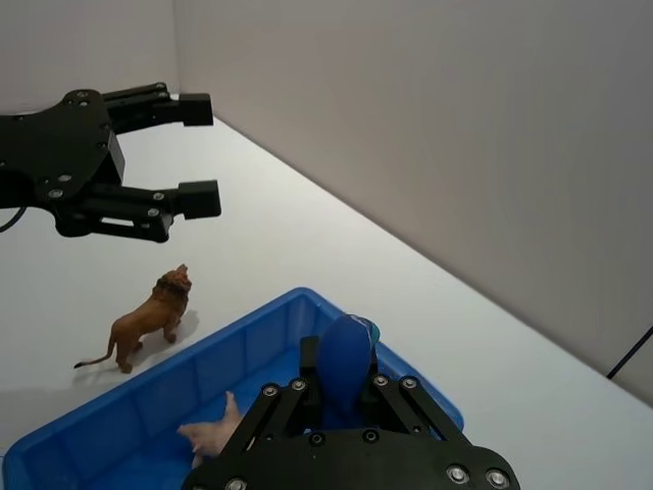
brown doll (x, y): (144,328)
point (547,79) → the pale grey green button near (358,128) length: no pale grey green button visible
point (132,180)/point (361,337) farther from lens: point (132,180)
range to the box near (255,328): 33.8 cm
